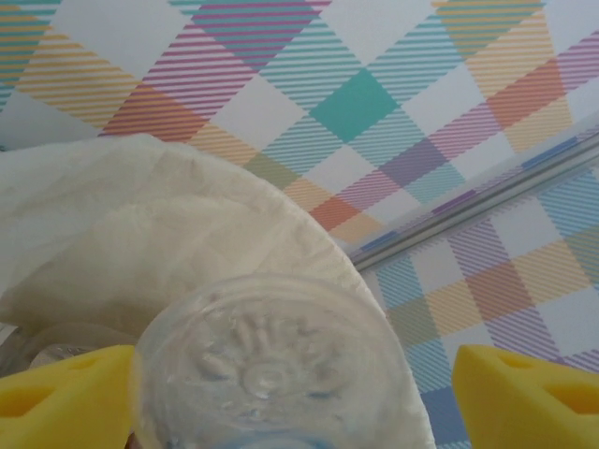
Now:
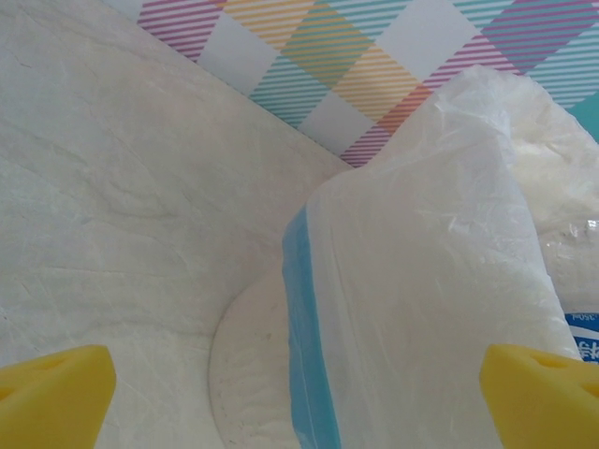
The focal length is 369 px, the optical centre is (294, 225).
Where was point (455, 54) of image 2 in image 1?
[170, 46]
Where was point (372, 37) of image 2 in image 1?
[44, 18]
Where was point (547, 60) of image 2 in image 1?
[277, 57]
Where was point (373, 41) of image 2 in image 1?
[48, 23]
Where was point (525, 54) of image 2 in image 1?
[252, 50]
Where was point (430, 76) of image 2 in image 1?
[149, 72]
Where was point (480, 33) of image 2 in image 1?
[192, 22]
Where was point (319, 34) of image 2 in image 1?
out of view
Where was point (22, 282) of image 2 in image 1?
out of view
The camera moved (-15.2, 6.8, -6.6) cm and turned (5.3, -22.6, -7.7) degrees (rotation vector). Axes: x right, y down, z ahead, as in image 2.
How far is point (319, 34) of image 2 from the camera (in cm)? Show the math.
Match in image 1: out of view, so can't triangulate
Depth ≈ 46.3 cm
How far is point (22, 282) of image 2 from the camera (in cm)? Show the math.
Match in image 1: out of view, so can't triangulate
Depth ≈ 28.6 cm
